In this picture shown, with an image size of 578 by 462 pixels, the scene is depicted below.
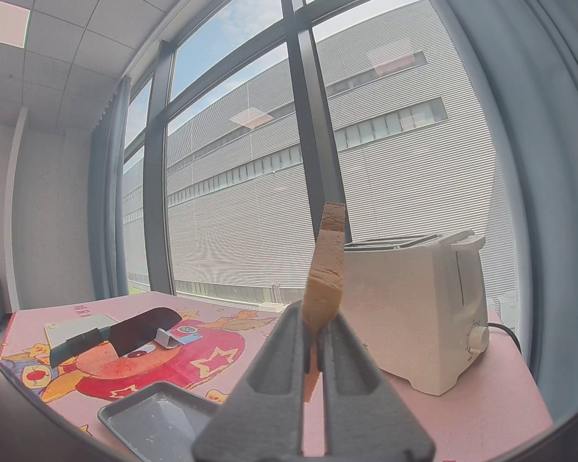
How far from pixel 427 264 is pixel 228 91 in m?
1.302

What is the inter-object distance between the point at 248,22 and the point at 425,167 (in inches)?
55.44

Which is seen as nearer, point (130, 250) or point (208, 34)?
point (208, 34)

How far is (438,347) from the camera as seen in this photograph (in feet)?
0.588

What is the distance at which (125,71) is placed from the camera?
177.9 cm

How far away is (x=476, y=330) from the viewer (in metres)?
0.188

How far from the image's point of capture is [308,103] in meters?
0.733

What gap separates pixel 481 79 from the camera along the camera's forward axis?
15.09 inches

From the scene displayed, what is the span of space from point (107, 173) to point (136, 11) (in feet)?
4.922

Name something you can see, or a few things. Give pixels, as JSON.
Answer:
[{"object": "flush panel light", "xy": [5, 22]}]

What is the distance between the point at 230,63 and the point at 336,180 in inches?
37.00

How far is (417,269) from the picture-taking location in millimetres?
200

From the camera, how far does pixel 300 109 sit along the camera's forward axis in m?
0.756

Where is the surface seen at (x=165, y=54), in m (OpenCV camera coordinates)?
(-1.198, -1.545, 1.593)

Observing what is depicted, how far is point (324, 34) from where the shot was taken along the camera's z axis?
2.419ft

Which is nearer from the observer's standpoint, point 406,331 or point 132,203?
point 406,331

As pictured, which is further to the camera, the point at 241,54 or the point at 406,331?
the point at 241,54

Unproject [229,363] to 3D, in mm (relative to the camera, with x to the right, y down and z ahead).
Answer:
(-94, 208, 339)
